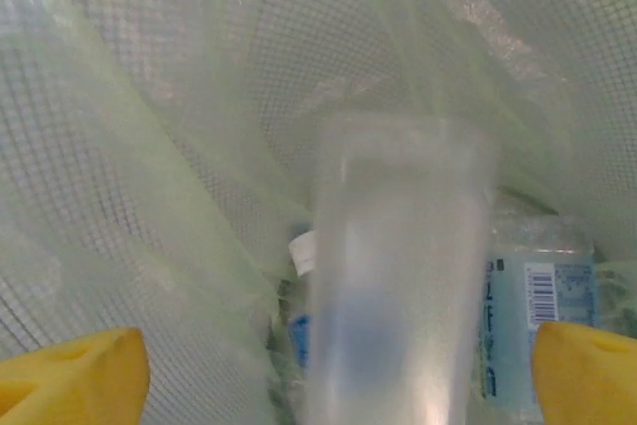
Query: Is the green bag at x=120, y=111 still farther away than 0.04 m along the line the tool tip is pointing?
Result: yes
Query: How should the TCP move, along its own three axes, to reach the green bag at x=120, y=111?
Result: left by 0.057 m, up by 0.029 m, forward by 0.054 m
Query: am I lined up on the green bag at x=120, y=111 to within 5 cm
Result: no
